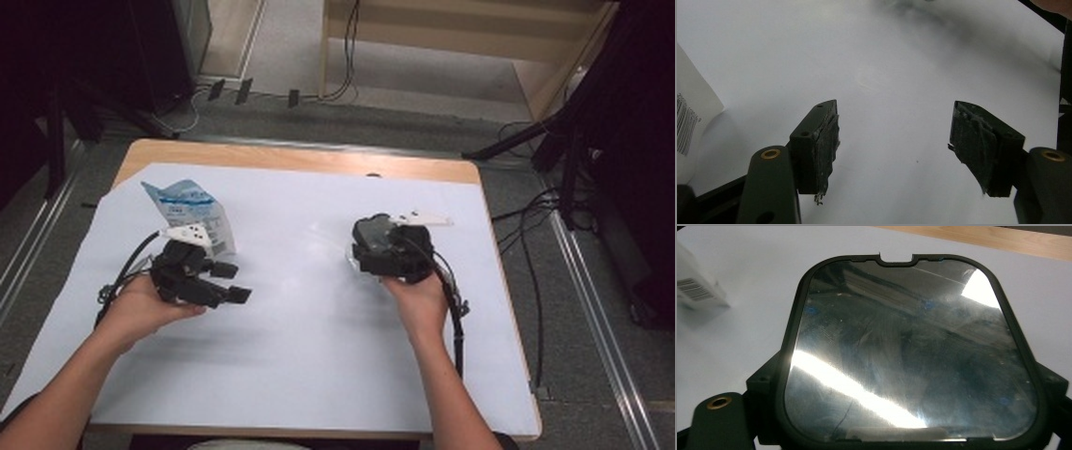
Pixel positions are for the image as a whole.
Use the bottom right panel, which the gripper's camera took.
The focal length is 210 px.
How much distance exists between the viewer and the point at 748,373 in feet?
0.66

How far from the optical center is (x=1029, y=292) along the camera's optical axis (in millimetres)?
209

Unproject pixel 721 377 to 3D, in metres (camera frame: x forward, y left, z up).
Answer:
(0.203, 0.148, -0.039)

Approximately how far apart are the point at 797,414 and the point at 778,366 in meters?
0.02

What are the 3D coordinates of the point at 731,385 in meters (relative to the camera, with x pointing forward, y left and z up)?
(0.196, 0.135, -0.045)

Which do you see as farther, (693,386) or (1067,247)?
(1067,247)

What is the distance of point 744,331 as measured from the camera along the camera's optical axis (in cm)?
23.4

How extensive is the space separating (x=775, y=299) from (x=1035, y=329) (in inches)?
10.99

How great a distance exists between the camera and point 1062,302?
19.6 centimetres

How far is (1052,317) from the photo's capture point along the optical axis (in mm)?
188

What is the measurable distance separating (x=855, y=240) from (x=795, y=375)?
28.4cm

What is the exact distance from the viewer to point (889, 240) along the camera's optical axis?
0.979ft

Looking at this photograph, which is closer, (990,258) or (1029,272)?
(1029,272)

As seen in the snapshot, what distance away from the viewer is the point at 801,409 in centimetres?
6.9

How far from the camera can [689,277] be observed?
0.22m

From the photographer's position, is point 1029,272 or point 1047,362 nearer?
point 1047,362

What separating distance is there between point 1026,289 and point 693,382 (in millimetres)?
345
